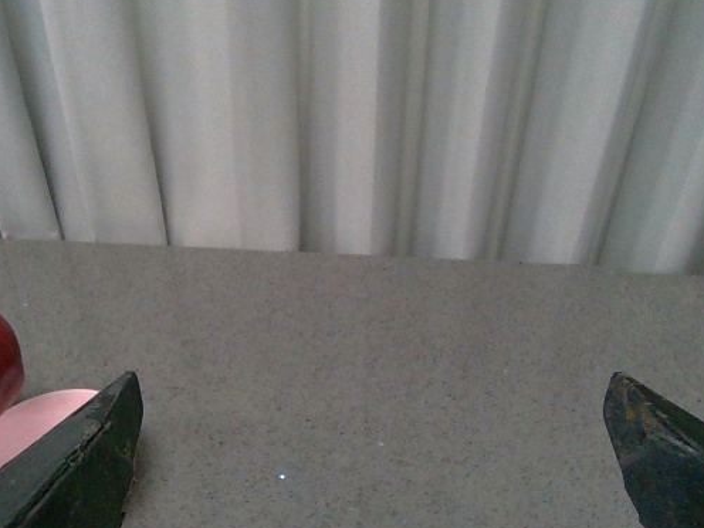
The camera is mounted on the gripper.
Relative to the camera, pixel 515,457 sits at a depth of 45.8 centimeters.
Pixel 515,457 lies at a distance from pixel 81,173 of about 57.4 centimeters.
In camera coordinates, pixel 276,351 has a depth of 55.9 centimeters.
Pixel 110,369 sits 52.5 centimeters from the camera.
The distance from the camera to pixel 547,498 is 42.5 centimeters.
